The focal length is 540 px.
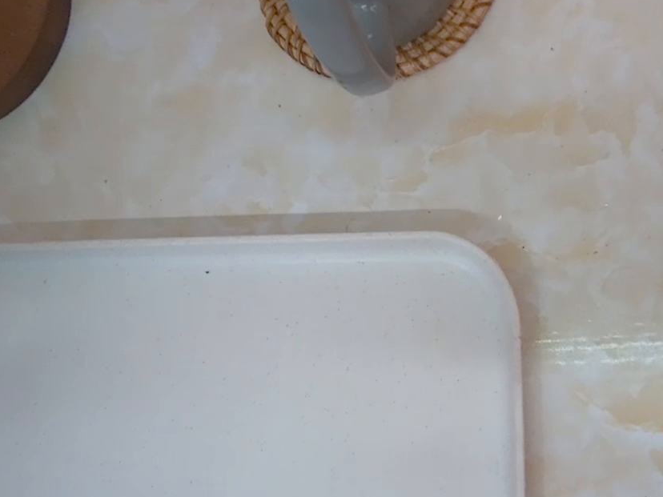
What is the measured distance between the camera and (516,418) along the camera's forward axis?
0.602 ft

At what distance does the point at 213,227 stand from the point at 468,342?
0.116 m

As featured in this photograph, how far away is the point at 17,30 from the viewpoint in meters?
0.276

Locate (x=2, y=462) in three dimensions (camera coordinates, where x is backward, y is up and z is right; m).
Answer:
(-0.257, -0.082, -0.128)

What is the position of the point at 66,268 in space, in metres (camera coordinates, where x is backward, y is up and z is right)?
(-0.260, -0.008, -0.105)

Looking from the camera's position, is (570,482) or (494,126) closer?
(570,482)

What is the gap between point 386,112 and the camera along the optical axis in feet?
0.741

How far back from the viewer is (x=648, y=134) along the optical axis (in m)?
0.189

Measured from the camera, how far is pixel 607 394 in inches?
7.13

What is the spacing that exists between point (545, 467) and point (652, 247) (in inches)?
3.46

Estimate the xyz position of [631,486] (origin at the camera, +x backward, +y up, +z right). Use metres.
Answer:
(-0.174, -0.082, 0.108)

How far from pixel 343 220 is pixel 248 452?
93mm

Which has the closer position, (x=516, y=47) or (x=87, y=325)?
(x=516, y=47)

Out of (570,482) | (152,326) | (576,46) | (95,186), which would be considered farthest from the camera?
(95,186)

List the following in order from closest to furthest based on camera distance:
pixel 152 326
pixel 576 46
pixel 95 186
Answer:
pixel 576 46 → pixel 152 326 → pixel 95 186

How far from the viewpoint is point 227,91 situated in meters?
0.251

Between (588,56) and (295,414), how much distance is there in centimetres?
17.7

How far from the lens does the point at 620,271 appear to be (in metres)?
0.186

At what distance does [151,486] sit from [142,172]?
4.77 inches

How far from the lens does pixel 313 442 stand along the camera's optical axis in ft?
0.702

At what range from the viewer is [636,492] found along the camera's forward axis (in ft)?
0.568

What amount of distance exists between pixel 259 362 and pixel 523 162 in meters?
0.129

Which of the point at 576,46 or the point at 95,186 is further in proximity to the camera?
the point at 95,186
